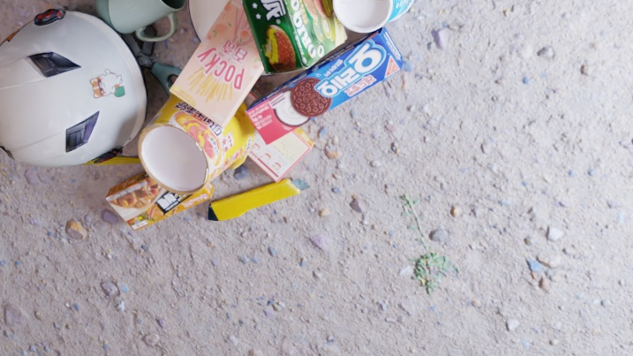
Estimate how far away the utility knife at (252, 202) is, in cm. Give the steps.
Opposite edges: (207, 215), (307, 184)
Physical size across the line of sight ≈ 15.1 cm
Size in the image = √((307 - 207)² + (215 - 184)²) = 105 px
Focal length ≈ 810 px
Distance from the camera = focal length · physical size / size in the image = 810 · 15.1 / 105 = 116.5 cm
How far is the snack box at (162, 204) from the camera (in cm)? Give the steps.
Opposite edges: (124, 221), (211, 183)
Physical size across the line of sight ≈ 14.1 cm
Size in the image = √((211 - 124)² + (221 - 183)²) = 95 px
Distance from the camera = focal length · physical size / size in the image = 810 · 14.1 / 95 = 120.2 cm
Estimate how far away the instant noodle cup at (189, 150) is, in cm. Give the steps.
Opposite edges: (138, 137), (253, 136)
Physical size across the line of sight ≈ 15.4 cm
Size in the image = √((253 - 138)² + (137 - 136)²) = 115 px
Distance from the camera = focal length · physical size / size in the image = 810 · 15.4 / 115 = 108.5 cm
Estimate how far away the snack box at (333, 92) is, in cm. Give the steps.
Opposite edges: (253, 124), (396, 45)
Physical size across the line of sight ≈ 21.2 cm
Size in the image = √((396 - 253)² + (124 - 45)²) = 163 px
Distance from the camera = focal length · physical size / size in the image = 810 · 21.2 / 163 = 105.3 cm
